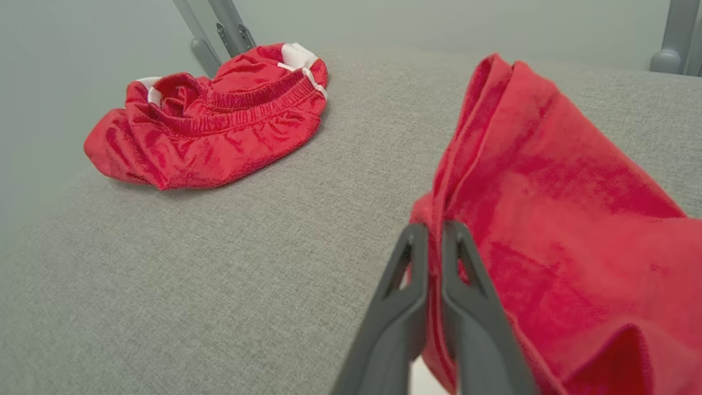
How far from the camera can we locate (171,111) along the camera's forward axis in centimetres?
45.1

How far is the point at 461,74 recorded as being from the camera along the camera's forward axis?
1.296 ft

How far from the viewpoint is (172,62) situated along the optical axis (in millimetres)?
1105

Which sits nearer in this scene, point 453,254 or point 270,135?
point 453,254

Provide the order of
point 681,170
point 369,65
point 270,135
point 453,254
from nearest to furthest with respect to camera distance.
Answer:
point 453,254 < point 681,170 < point 270,135 < point 369,65

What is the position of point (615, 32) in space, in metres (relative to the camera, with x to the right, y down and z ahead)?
(0.391, -0.246, 0.569)

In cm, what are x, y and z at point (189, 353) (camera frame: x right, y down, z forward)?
(-9.4, 9.3, 26.4)

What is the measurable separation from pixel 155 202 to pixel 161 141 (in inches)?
2.17

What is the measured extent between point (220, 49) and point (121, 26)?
248mm

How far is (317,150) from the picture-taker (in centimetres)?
35.8

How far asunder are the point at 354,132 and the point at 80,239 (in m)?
0.251

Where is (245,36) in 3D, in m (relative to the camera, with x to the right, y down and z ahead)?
(-0.280, -0.436, 1.192)

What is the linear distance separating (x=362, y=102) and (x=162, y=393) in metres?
0.273

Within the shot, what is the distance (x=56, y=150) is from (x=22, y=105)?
4.17 inches

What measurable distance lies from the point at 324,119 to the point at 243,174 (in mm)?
88

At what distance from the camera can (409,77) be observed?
414 mm

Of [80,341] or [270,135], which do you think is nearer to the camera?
[80,341]

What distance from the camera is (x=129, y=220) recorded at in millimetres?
382

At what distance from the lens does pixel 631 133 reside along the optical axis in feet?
0.866

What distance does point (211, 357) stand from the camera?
10.05 inches

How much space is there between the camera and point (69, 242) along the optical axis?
0.398m

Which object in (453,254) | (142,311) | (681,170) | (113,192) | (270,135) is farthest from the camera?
(113,192)

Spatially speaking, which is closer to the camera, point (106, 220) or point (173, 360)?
point (173, 360)
